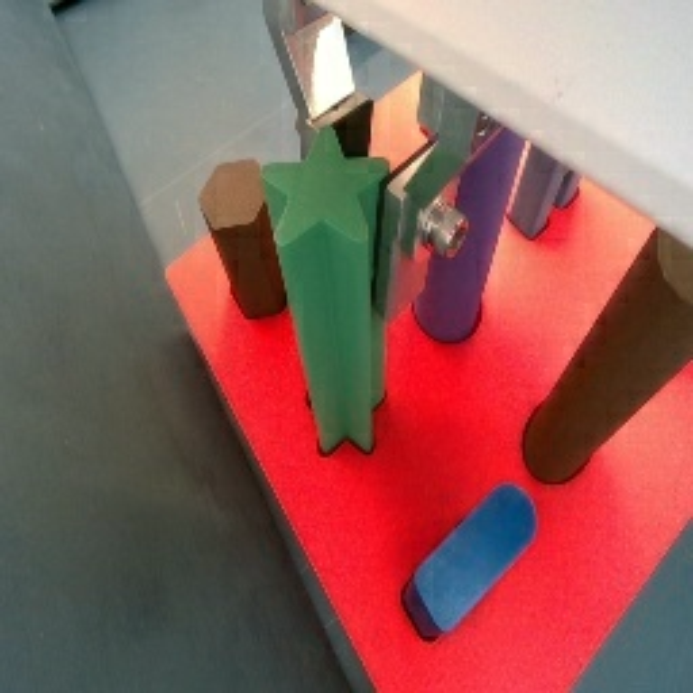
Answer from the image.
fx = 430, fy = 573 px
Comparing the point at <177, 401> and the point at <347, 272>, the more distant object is the point at <177, 401>.
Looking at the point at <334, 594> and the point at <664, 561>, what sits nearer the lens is the point at <334, 594>.
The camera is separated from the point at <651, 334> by 10.3 cm.
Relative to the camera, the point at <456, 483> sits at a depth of 18.0 cm.
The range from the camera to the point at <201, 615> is 16.9 cm.
